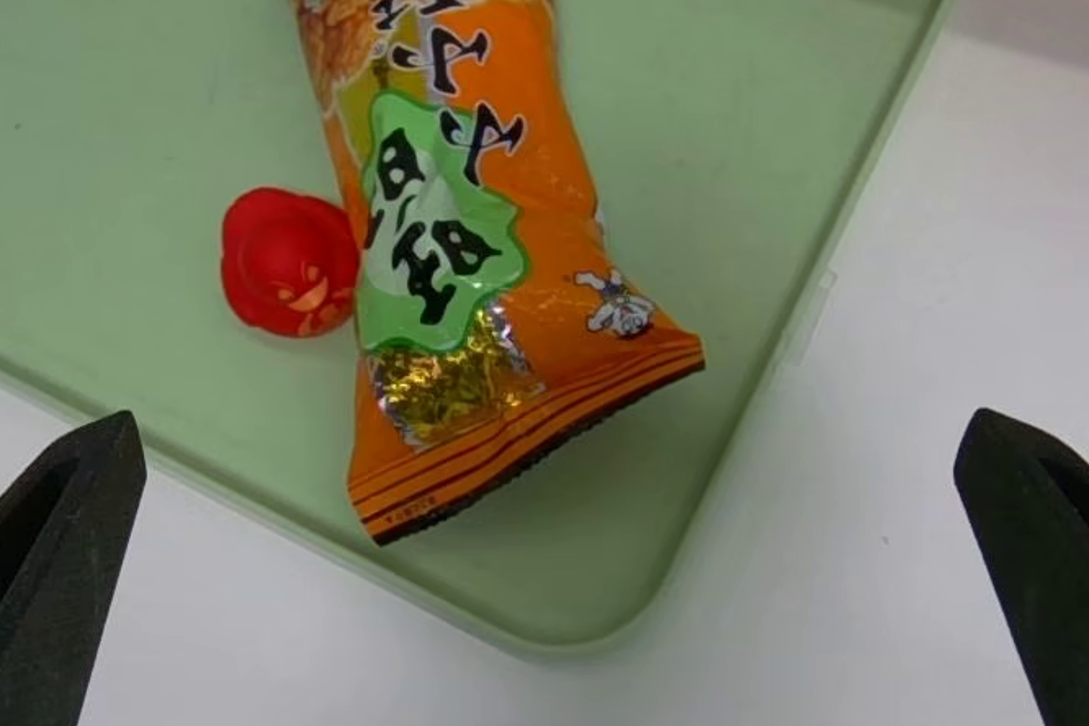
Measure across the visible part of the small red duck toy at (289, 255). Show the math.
Physical size ~ 4.6 cm
Endpoints: (289, 192), (289, 337)
Size in the image = 337 - 192 = 145 px
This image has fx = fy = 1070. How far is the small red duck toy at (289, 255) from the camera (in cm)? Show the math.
Depth = focal length * physical size / size in the image = 1070 * 4.6 / 145 = 33.9 cm
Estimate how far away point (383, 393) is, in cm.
29.3
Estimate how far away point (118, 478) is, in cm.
11.1
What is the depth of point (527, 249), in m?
0.28
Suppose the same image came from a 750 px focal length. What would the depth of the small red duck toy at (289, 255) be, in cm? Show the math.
Depth = focal length * physical size / size in the image = 750 * 4.6 / 145 = 23.8 cm
